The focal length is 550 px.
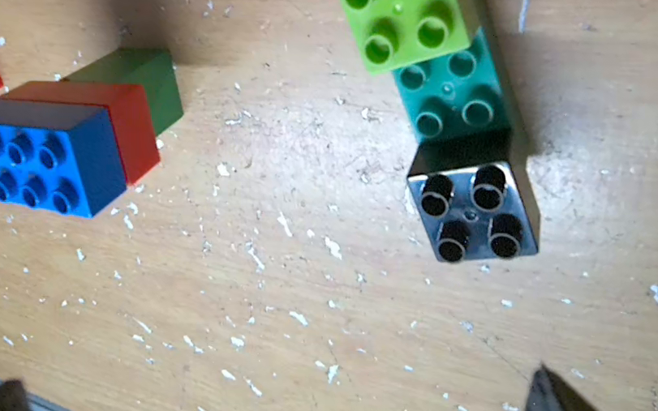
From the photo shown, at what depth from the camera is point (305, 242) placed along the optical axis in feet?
0.85

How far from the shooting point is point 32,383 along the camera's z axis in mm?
442

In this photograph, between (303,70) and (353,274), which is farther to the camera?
(353,274)

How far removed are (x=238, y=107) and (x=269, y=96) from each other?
0.69 inches

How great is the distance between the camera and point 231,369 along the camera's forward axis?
32.8 cm

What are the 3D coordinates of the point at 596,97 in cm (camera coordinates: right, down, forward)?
(8.4, -3.4, 18.1)

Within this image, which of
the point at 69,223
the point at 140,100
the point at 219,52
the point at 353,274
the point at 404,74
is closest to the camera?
the point at 404,74

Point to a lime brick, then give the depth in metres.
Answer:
(400, 1), 0.147 metres

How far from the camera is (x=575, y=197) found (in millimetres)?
202

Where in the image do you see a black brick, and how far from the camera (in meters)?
[473, 210], 0.174 meters

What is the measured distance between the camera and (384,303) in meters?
0.26

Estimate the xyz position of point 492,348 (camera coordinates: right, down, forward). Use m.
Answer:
(0.065, 0.052, 0.250)

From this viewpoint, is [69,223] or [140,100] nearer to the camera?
[140,100]

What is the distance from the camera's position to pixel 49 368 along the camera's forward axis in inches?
16.58

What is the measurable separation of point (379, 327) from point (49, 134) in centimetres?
16.5

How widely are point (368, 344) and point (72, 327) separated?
8.69 inches

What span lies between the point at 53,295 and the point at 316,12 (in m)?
0.28

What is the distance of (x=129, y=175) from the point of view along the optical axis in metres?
0.20

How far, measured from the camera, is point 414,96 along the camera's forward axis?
0.18 meters

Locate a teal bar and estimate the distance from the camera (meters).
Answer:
(454,98), 0.177 meters
